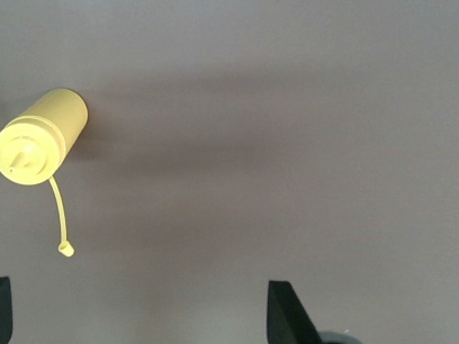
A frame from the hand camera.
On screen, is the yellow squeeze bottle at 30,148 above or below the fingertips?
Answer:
Above.
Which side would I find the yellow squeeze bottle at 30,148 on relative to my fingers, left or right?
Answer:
Left.
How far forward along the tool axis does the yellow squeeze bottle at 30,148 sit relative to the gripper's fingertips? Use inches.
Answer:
9.3 in.
